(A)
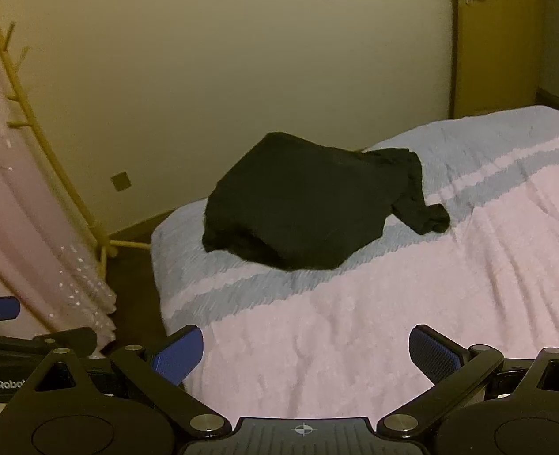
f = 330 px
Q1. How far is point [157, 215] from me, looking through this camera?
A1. 156.3 centimetres

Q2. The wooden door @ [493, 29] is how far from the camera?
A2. 129.3 centimetres

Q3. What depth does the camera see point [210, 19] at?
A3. 110.3 centimetres

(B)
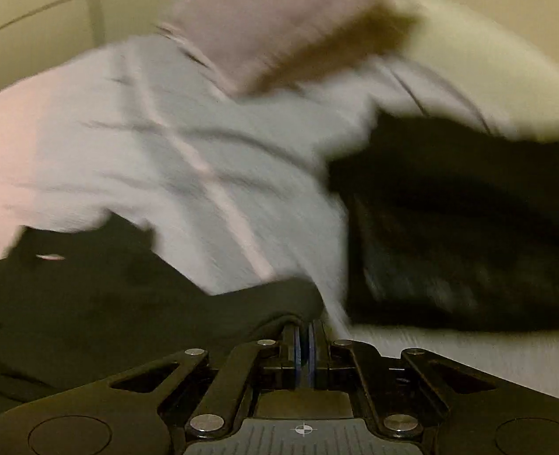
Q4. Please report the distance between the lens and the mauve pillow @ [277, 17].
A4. 62.6 centimetres

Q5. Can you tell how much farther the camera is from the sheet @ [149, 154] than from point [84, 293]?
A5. 16.4 centimetres

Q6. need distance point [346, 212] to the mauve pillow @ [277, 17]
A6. 51.8 centimetres

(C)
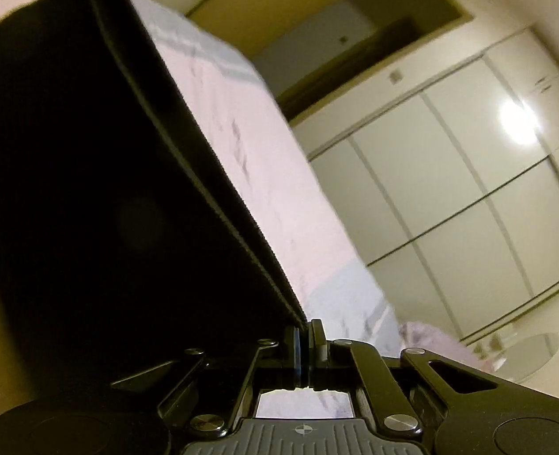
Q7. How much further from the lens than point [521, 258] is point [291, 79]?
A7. 116.3 centimetres

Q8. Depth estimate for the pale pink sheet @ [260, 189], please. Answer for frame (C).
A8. 77.6 centimetres

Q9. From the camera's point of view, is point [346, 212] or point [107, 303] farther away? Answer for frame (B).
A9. point [346, 212]

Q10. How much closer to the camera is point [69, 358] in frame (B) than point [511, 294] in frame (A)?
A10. 18.7 centimetres

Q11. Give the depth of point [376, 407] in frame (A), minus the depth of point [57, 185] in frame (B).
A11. -7.4 centimetres

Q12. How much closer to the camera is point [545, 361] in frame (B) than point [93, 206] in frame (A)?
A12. 116.4 centimetres

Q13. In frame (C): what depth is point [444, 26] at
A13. 192.1 centimetres

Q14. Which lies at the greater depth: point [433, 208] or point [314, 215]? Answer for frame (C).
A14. point [433, 208]

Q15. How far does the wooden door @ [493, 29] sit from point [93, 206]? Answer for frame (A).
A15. 229.6 centimetres

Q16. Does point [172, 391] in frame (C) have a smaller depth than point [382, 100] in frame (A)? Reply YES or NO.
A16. YES

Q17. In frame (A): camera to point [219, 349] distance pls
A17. 45.9 centimetres

